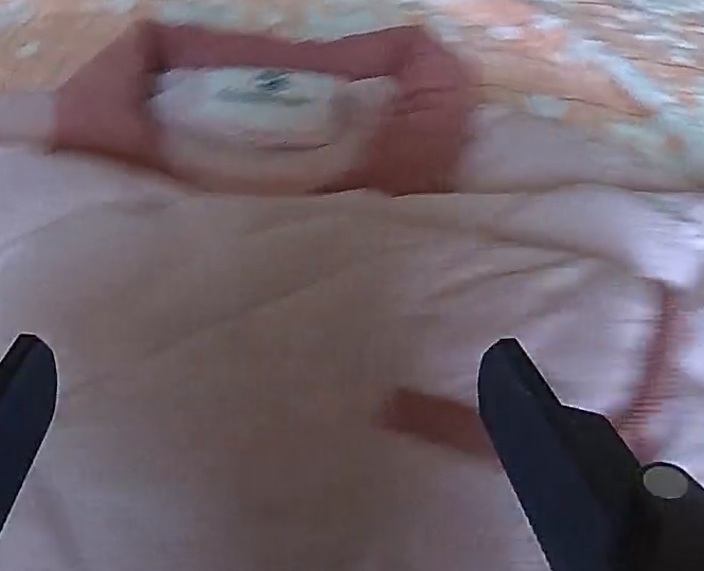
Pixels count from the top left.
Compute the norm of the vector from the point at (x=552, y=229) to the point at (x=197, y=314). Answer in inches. 5.3 inches
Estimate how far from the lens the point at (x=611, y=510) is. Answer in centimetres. 7.6 centimetres
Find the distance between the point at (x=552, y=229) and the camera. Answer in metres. 0.241 metres
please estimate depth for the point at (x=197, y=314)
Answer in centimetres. 20.0 centimetres
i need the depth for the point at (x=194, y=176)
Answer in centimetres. 31.8 centimetres
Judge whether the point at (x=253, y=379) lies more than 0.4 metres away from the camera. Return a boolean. false
